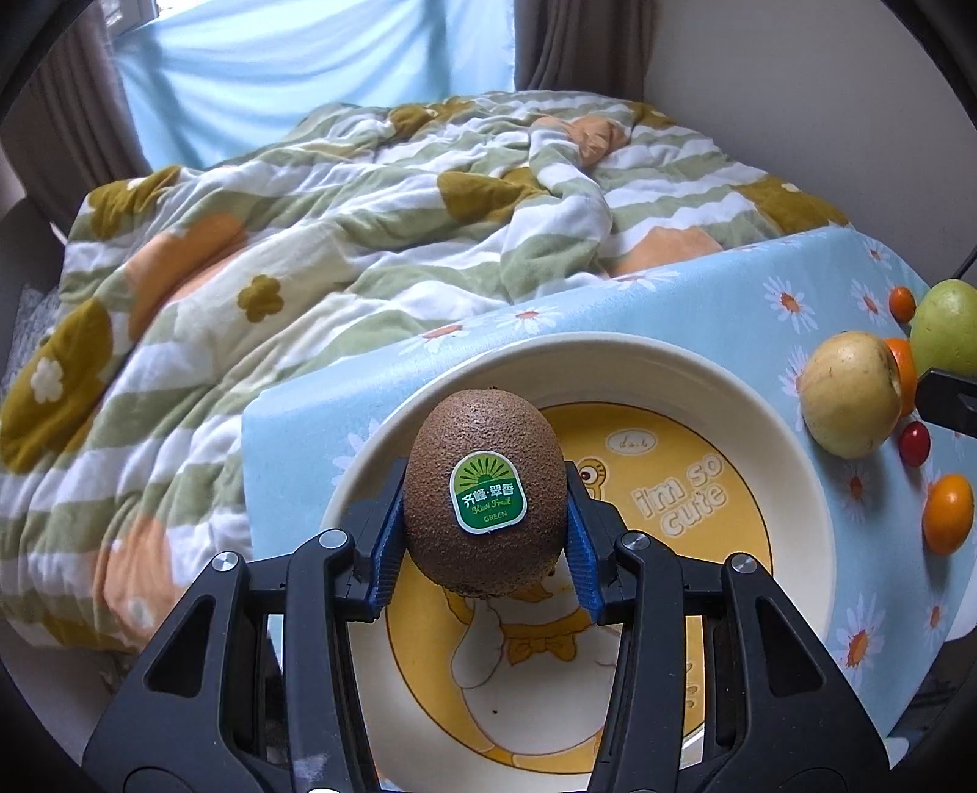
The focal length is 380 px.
Question: distance between the cream bowl seen at [788, 464] and the brown kiwi seen at [486, 498]?
(1) 130mm
(2) 261mm
Answer: (1) 130mm

Question: Looking at the picture, what's the actual width of the brown kiwi?
(1) 94mm
(2) 43mm
Answer: (2) 43mm

Question: Say the depth of the cream bowl.
(1) 116mm
(2) 64mm
Answer: (1) 116mm

Question: Find the depth of the brown kiwi.
(1) 55mm
(2) 35mm
(3) 87mm
(4) 137mm
Answer: (3) 87mm

